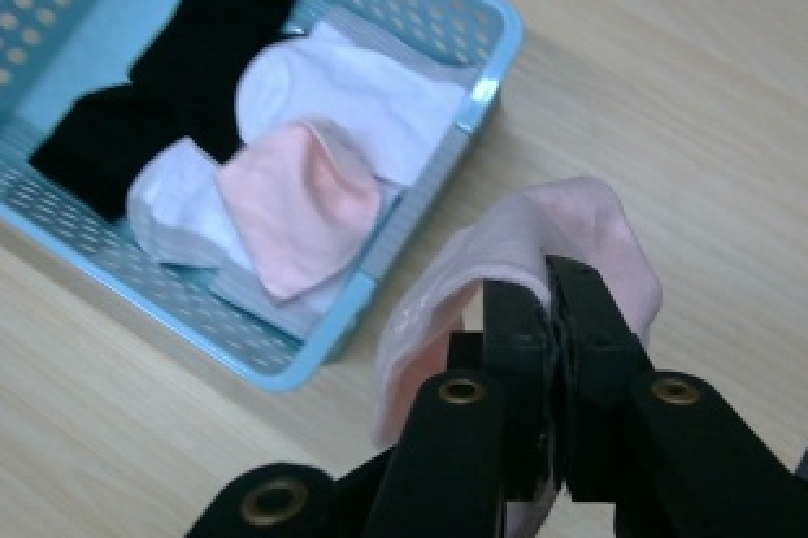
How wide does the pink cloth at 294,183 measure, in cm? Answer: 8.1 cm
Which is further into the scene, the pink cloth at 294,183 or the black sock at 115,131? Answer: The black sock
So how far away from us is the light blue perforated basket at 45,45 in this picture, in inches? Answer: 14.0 in
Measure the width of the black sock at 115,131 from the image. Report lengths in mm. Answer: 75 mm
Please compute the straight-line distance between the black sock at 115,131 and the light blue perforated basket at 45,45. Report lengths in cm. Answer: 7.6 cm
